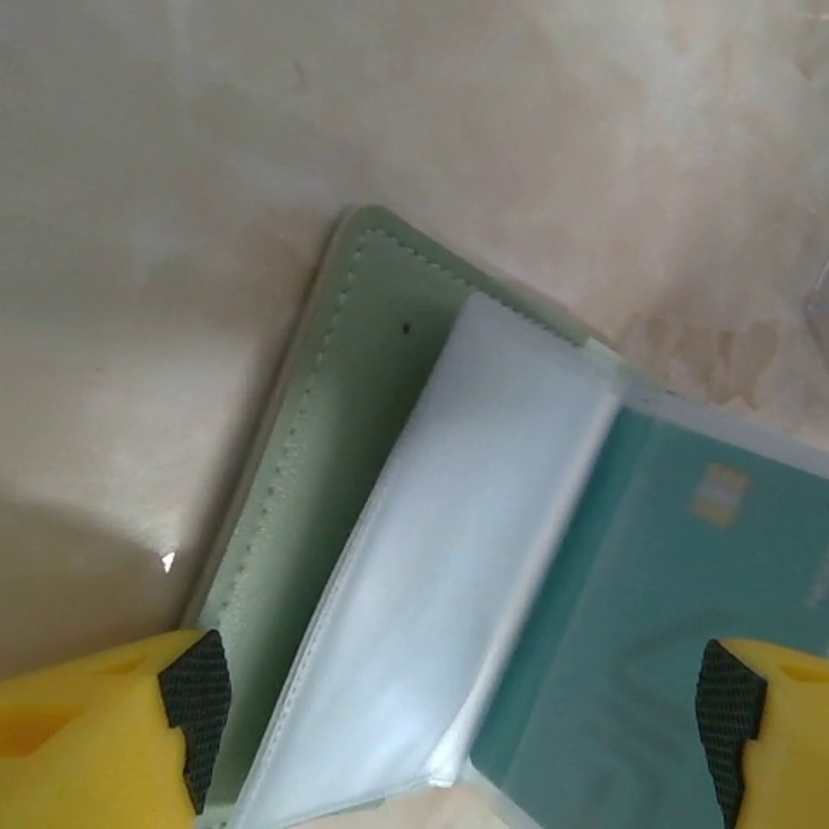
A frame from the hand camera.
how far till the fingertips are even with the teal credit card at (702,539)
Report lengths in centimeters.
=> 3.1
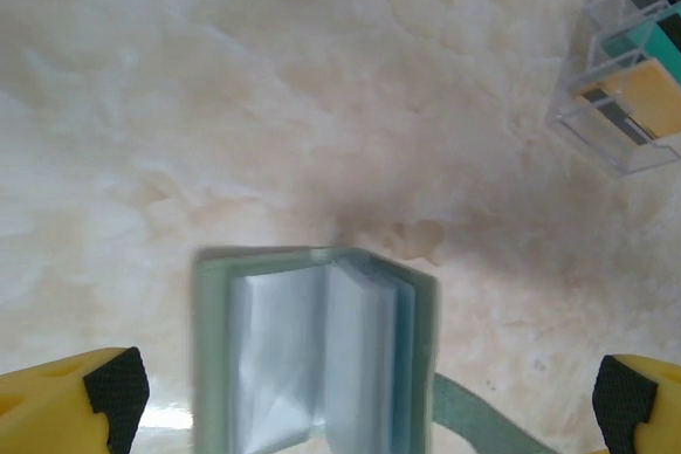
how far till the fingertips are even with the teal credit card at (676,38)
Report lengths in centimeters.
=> 25.2
